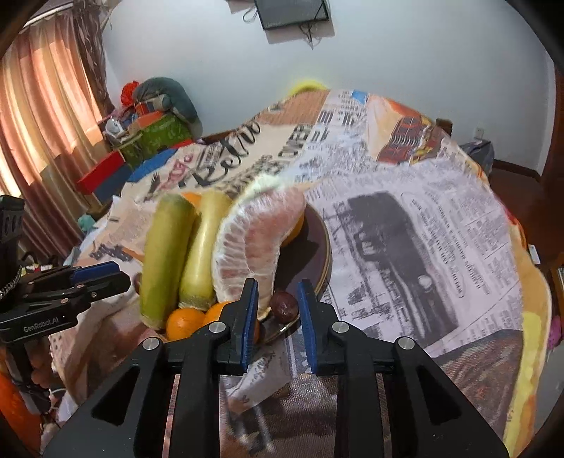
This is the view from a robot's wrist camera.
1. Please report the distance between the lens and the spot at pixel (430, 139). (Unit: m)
0.323 m
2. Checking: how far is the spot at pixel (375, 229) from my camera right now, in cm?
19.3 cm
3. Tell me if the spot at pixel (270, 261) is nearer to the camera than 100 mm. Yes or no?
No
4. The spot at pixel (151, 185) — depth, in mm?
404 mm
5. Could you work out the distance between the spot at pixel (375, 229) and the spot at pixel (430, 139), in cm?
30.8 cm
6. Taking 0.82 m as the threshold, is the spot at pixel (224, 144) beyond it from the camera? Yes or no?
No
